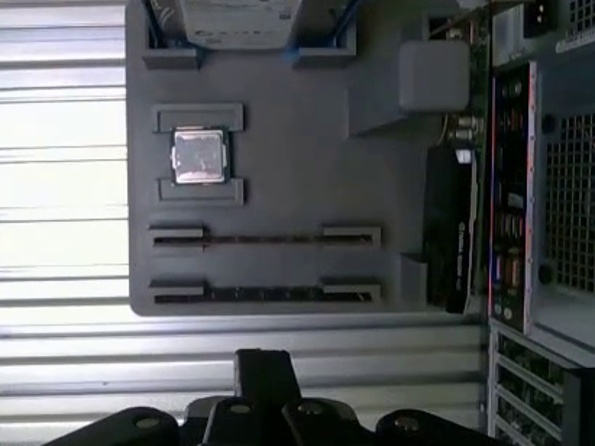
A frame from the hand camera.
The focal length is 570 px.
How far should the jaws open to grab the square silver processor chip at <200, 148>? Reply in plain English.
About 0.034 m, judging by the image.
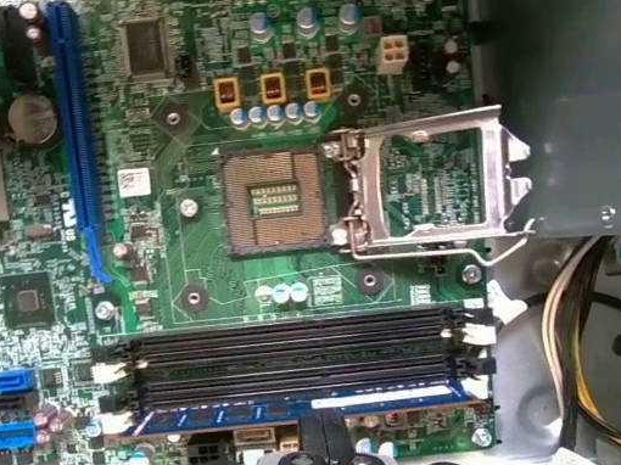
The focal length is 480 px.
How far should the jaws open to grab the square processor socket at <274, 194>? Reply in plain English.
About 0.040 m, judging by the image.
